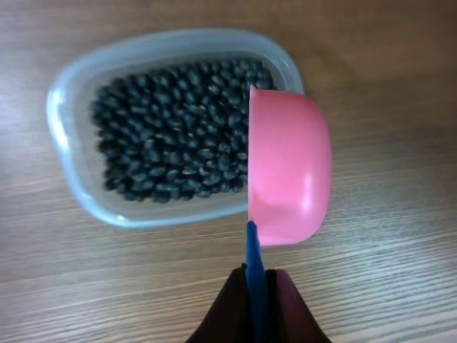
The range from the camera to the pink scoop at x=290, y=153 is 108 mm.
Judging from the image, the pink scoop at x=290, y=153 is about 59 mm long.
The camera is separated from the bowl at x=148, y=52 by 182 mm.
